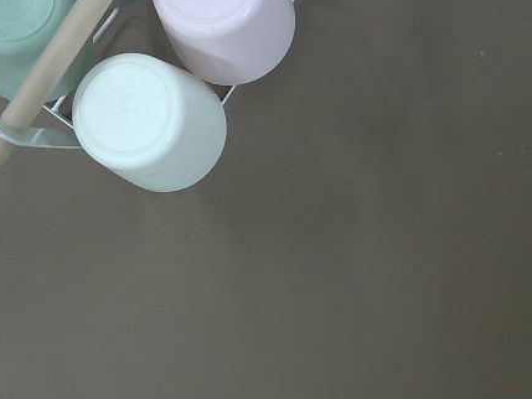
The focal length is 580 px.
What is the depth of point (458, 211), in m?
0.412
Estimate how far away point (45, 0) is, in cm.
28.3
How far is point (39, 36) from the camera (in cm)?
28.1
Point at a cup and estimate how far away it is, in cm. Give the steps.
Location: (150, 122)
Edges: (119, 175), (178, 68)
Span in pixels = sqrt((178 - 119)^2 + (175 - 68)^2) = 122 px
Real span: about 6.0 cm
Distance = focal length * real span / span in pixels = 580 * 6.0 / 122 = 28.5 cm
